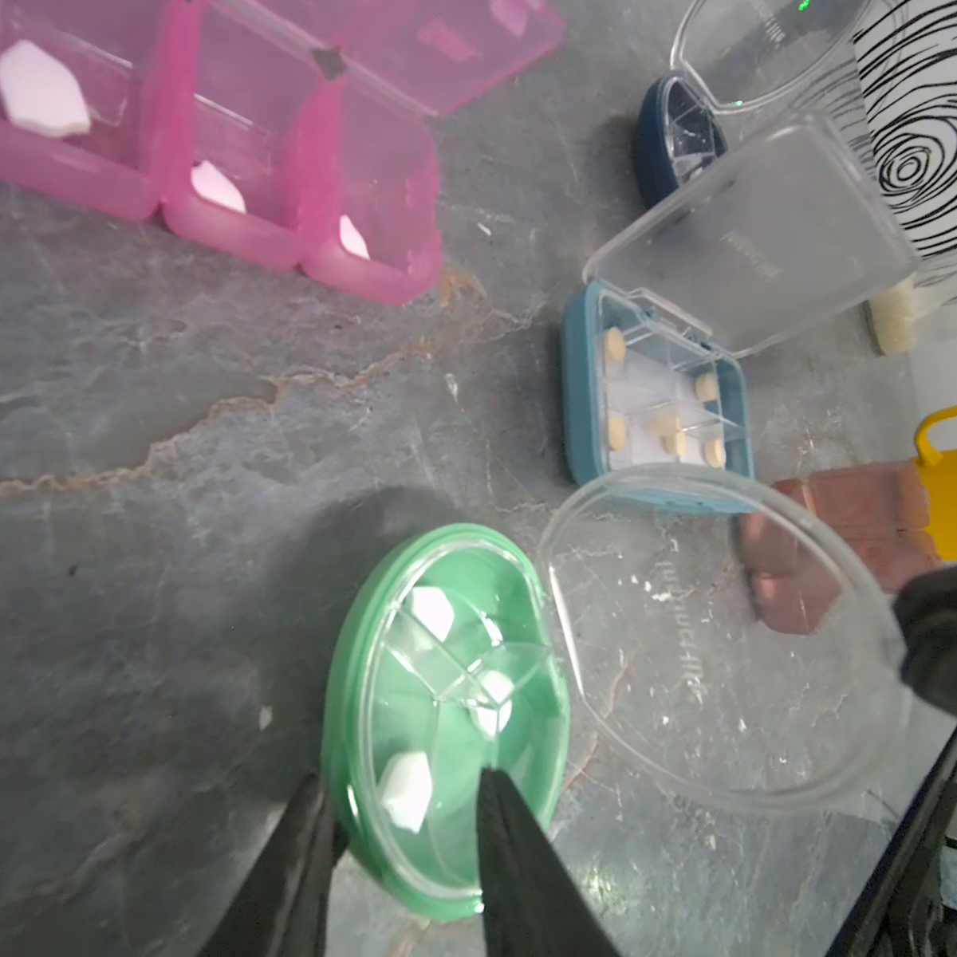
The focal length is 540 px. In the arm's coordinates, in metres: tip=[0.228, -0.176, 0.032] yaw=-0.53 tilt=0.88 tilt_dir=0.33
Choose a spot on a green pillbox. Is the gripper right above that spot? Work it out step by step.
Green pillbox: at (367, 653)
Going straight down, the gripper lands at: (384, 778)
Gap right in the picture ≈ -0.002 m
Gap up in the picture ≈ 0.021 m
Picture right, in the arm's axes = (cos(yaw), sin(yaw)) = (cos(-0.53), sin(-0.53)) = (0.863, -0.506)
Picture up, in the arm's axes = (-sin(yaw), cos(yaw)) = (0.506, 0.863)
Move = gap right × picture right + gap up × picture up = -0.002 × (0.863, -0.506) + 0.021 × (0.506, 0.863) = (0.009, 0.019) m
Target = tip + move = (0.228, -0.176) + (0.009, 0.019) = (0.237, -0.157) m
Distance to move = √(0.009² + 0.019²) = 0.021 m
Lined up (within 0.02 m)? 0.021 ≥ 0.02, so no
